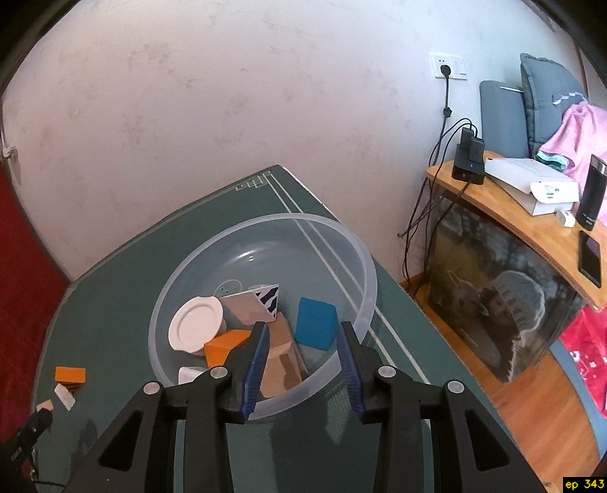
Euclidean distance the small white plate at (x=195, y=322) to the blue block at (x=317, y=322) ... 11.6cm
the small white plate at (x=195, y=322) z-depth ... 19.9cm
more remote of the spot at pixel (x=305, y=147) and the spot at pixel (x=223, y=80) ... the spot at pixel (x=305, y=147)
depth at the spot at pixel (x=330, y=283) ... 22.2cm
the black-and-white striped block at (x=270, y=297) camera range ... 18.3cm
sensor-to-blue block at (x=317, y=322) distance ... 17.3cm
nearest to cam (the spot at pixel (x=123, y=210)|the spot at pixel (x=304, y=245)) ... the spot at pixel (x=304, y=245)
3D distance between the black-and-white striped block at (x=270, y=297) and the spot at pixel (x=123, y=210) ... 54.6cm
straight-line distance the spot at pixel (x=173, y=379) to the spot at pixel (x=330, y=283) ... 16.6cm
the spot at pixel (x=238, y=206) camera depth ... 40.2cm
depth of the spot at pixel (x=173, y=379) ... 15.2cm
